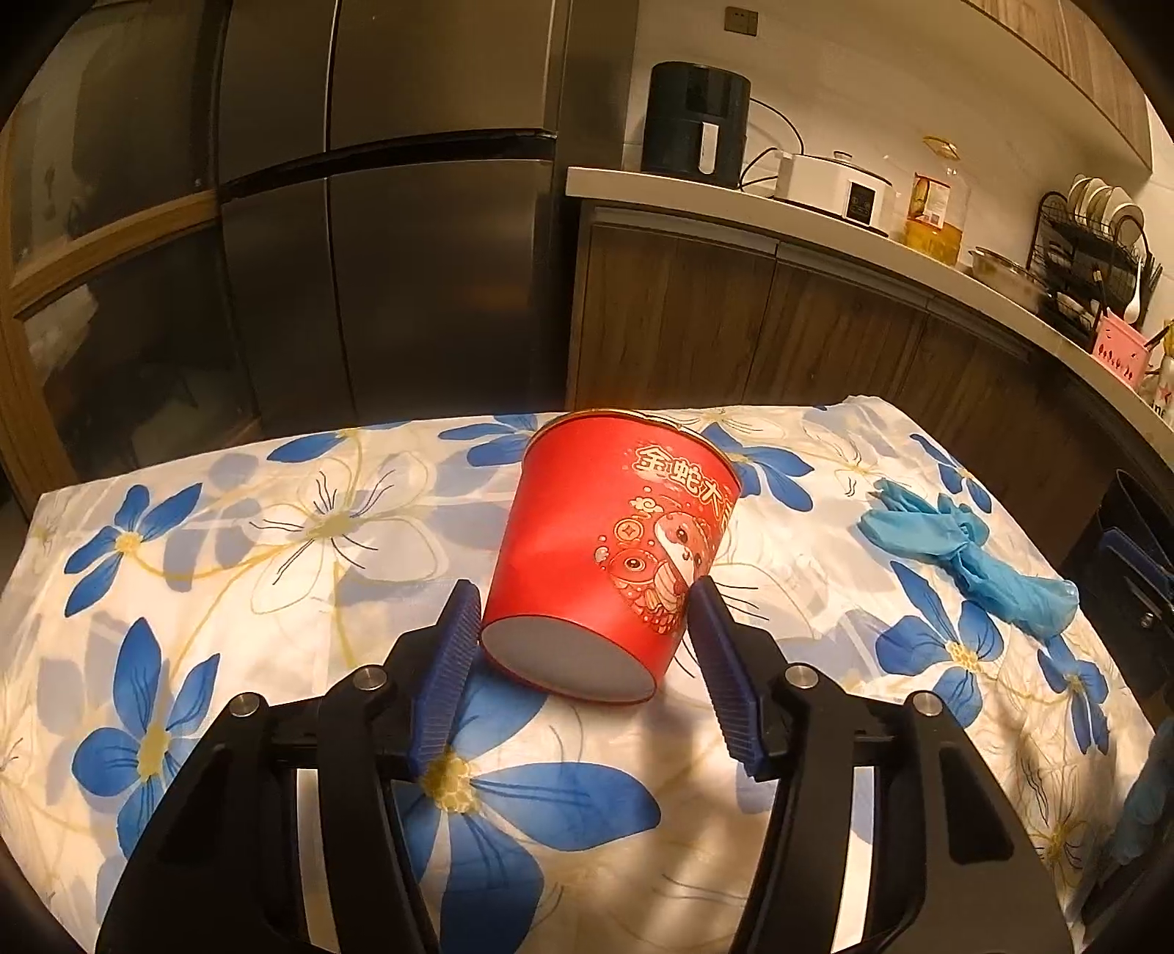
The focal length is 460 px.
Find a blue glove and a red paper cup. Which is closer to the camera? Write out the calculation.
Blue glove: pixel (947, 534), depth: about 19.2 cm
Red paper cup: pixel (625, 501), depth: about 11.9 cm
Compare the depths: 11.9 < 19.2
Closer to the camera: red paper cup
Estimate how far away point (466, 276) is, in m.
0.587
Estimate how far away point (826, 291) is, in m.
0.603
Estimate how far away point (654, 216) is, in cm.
59.9
